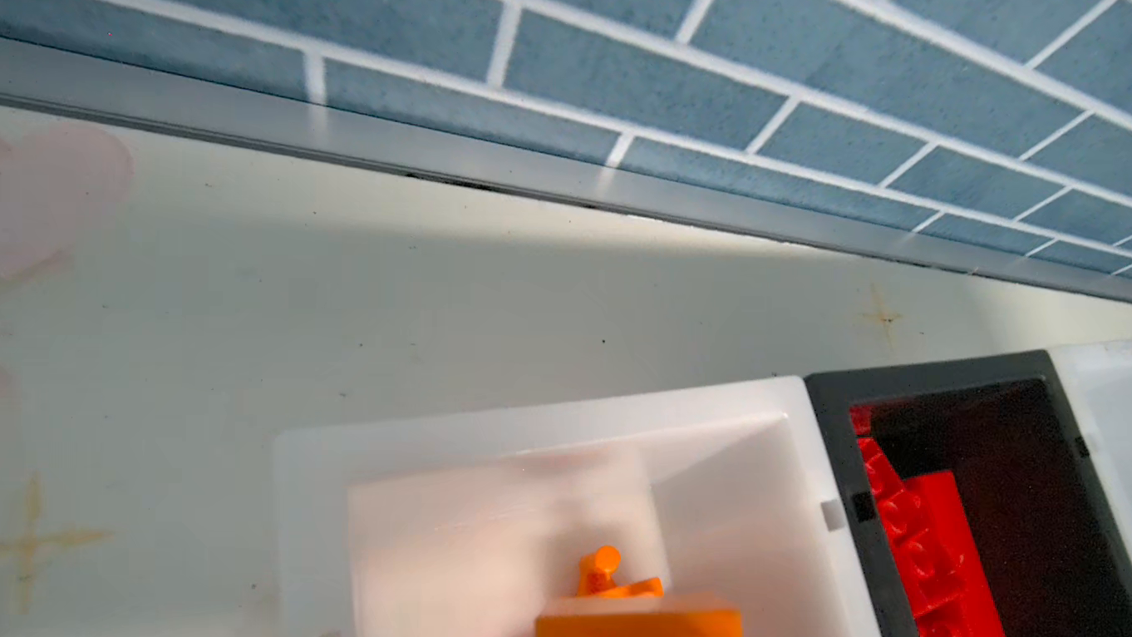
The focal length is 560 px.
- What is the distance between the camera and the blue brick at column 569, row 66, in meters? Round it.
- 0.22 m
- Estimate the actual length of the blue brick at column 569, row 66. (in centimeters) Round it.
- 12 cm
